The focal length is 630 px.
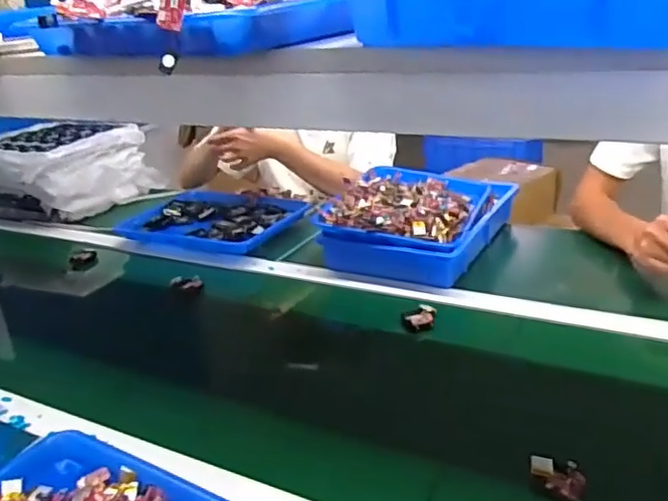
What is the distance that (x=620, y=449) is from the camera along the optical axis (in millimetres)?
751

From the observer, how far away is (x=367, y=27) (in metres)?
0.372

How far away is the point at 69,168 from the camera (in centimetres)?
129.7

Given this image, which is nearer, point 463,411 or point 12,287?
point 463,411

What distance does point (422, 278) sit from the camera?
94.7cm

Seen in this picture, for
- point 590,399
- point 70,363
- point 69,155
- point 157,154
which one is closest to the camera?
point 590,399

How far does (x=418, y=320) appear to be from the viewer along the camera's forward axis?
84.8cm

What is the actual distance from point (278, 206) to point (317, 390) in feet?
1.516

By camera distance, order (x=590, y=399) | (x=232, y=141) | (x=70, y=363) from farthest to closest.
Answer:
(x=70, y=363) → (x=232, y=141) → (x=590, y=399)

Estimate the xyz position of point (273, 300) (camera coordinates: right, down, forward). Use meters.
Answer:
(-0.126, 0.104, 1.340)

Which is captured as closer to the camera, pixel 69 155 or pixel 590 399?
pixel 590 399

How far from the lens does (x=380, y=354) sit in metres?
1.423

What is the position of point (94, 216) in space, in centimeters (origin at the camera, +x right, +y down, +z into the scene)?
(-52.4, -7.8, 139.6)

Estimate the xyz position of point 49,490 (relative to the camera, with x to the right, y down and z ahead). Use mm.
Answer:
(-276, 233, 631)

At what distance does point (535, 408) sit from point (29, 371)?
4.702 feet

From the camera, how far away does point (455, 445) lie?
776 mm

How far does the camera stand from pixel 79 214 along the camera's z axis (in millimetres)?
1295

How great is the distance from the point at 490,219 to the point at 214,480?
582 mm

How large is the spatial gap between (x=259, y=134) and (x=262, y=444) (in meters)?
0.563

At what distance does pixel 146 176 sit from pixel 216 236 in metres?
0.393

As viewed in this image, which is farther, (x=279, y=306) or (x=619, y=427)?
(x=279, y=306)

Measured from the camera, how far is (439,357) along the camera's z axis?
2.655 ft

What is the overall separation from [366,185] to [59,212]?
64.1 centimetres
